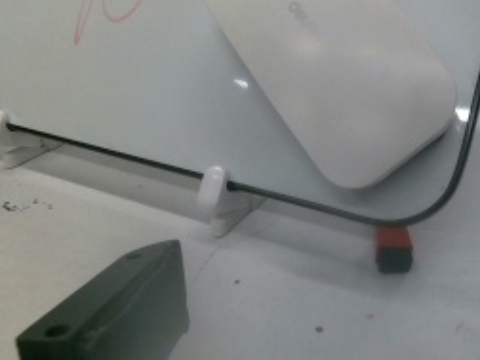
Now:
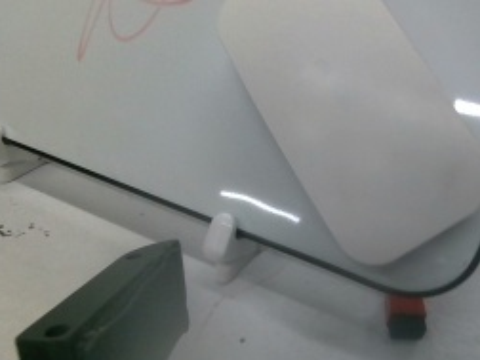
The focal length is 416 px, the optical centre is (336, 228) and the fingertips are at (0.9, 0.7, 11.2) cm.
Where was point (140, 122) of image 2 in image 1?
[134, 94]
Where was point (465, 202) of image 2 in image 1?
[437, 121]
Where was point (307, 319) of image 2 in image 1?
[299, 261]
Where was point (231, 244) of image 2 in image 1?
[223, 196]
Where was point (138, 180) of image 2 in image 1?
[133, 147]
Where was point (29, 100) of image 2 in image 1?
[30, 86]
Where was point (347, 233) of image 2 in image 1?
[327, 160]
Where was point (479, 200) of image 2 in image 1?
[449, 114]
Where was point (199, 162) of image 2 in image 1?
[190, 124]
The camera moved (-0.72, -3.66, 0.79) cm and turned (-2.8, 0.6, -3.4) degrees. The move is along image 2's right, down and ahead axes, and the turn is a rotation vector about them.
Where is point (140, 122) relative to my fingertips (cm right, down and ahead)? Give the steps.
In image 1: (134, 94)
Lens distortion: small
With the camera's turn undone = (134, 94) rotated by (2.8, -0.6, 3.4) degrees = (134, 58)
Parallax in y = 58 − 122 = -64 px
Pixels from centre = 58 − 228 = -170 px
Depth = (focal length × move down − pixels from centre × move ahead) / parallax = (416 × (-3.66) − (-170) × 0.79) / (-64) = (-1522.56 − (-134.3)) / (-64) = -1388.26 / (-64) = 21.7 cm
Right of the camera = (x − centre x) × depth / focal length = (140 − 336) × 21.7 / 416 = -10.2 cm
Down from the camera = (y − centre y) × depth / focal length = (122 − 228) × 21.7 / 416 = -5.5 cm
Offset = (right, down, depth) − fingertips = (-10.2, -5.5, 21.7) − (0.9, 0.7, 11.2) = (-11.1, -6.2, 10.5) cm
If I closed now, would that point be between the fingertips? no
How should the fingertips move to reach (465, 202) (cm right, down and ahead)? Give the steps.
In image 1: (437, 121)
Lens distortion: small
With the camera's turn undone = (437, 121) rotated by (2.8, -0.6, 3.4) degrees = (441, 106)
Parallax in y = 106 − 202 = -96 px
Pixels from centre = 106 − 228 = -122 px
Depth = (focal length × move down − pixels from centre × move ahead) / parallax = (416 × (-3.66) − (-122) × 0.79) / (-96) = (-1522.56 − (-96.38)) / (-96) = -1426.18 / (-96) = 14.9 cm
Right of the camera = (x − centre x) × depth / focal length = (465 − 336) × 14.9 / 416 = 4.6 cm
Down from the camera = (y − centre y) × depth / focal length = (202 − 228) × 14.9 / 416 = -0.9 cm
Offset = (right, down, depth) − fingertips = (4.6, -0.9, 14.9) − (0.9, 0.7, 11.2) = (3.7, -1.6, 3.7) cm
If I closed now, would that point be between the fingertips? no
